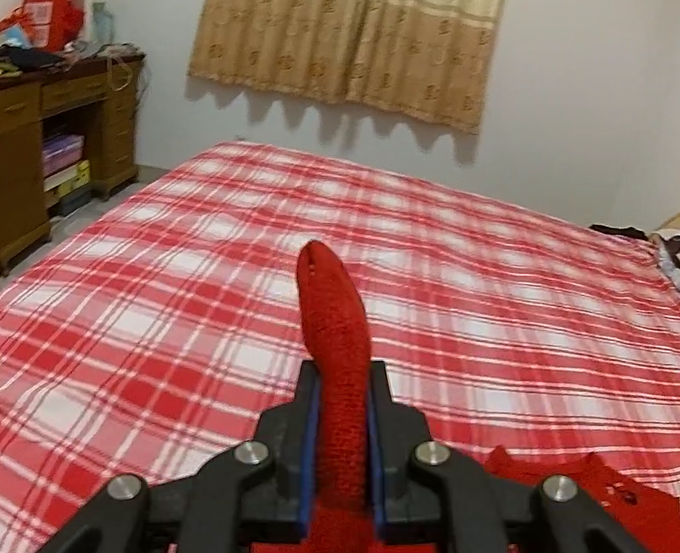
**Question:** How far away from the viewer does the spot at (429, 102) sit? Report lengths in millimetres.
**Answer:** Maybe 1843 mm.

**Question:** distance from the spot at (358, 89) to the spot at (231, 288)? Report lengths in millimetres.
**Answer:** Roughly 1584 mm.

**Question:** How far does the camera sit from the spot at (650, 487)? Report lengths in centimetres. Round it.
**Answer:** Around 36 cm.

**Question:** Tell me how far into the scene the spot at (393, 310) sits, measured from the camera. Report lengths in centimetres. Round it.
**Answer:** Its depth is about 60 cm.

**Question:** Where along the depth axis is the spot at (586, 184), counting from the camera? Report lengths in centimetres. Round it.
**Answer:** Around 192 cm.

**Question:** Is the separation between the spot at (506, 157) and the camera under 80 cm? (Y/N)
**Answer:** N.

